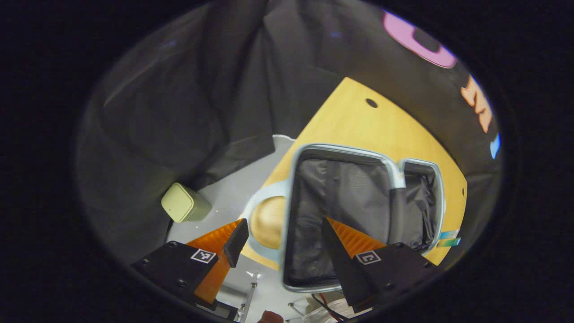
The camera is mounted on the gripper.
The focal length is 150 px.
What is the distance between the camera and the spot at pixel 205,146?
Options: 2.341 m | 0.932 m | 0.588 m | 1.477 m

0.588 m

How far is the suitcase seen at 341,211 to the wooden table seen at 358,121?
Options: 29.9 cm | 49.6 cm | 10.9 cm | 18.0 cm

29.9 cm

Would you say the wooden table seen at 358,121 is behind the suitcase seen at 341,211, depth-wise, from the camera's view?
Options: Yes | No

Yes

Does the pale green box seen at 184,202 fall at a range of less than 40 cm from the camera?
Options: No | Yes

No

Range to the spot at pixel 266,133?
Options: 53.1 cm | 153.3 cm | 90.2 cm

90.2 cm

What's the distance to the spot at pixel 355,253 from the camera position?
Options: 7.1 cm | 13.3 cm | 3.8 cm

7.1 cm

